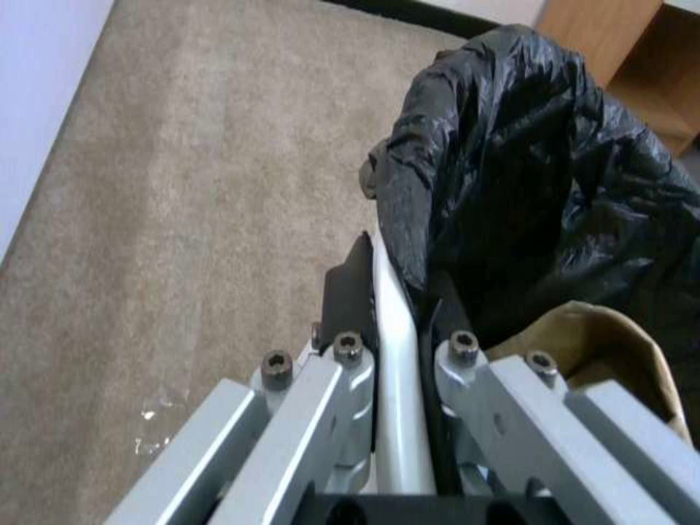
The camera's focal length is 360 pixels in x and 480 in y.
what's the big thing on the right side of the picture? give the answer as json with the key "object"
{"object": "black plastic bag"}
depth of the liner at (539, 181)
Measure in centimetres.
18.3 cm.
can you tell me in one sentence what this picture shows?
a metal gripper is holding something smooth and white next to a black plastic bag with brown material inside, above a beige carpet.
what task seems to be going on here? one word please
cleaning
